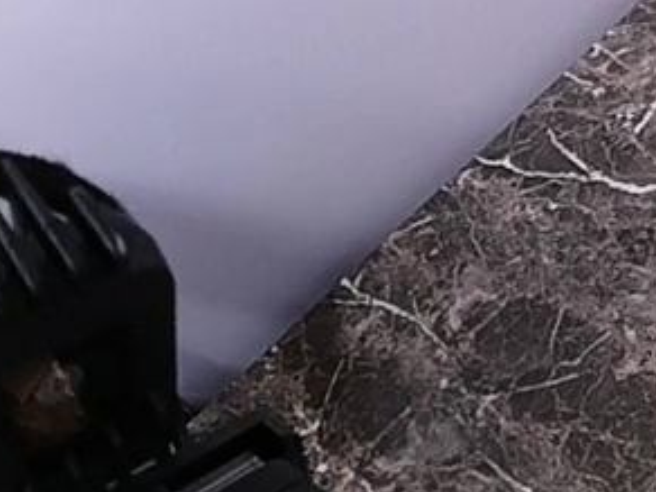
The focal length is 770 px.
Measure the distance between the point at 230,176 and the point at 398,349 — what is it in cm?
20.7

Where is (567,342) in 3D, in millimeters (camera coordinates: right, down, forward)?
(151, 59, 466)

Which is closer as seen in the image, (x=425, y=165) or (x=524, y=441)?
(x=524, y=441)

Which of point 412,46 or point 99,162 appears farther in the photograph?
point 412,46

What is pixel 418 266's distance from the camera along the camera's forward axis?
24.25 inches

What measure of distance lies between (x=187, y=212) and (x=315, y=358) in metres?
0.163

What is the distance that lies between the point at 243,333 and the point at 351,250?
0.125 metres

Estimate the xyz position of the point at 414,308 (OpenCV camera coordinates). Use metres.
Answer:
(0.066, 0.048, 0.584)

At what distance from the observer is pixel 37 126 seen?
1.886 feet

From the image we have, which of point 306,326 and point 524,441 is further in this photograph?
point 306,326

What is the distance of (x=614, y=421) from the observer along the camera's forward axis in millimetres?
405

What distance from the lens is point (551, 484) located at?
402mm

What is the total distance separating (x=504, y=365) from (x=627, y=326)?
0.086 metres

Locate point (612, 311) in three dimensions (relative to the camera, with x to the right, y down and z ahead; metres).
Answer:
(0.179, 0.038, 0.461)

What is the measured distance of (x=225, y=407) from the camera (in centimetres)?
65.2

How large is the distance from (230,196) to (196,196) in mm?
29

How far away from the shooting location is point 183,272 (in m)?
0.661

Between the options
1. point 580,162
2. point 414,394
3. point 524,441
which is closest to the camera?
point 524,441

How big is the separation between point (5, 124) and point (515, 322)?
0.410 m

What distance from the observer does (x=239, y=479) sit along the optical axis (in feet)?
0.499

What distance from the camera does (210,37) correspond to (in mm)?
603

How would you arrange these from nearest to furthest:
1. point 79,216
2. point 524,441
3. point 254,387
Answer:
point 79,216, point 524,441, point 254,387

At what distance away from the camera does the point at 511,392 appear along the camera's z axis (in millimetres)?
468
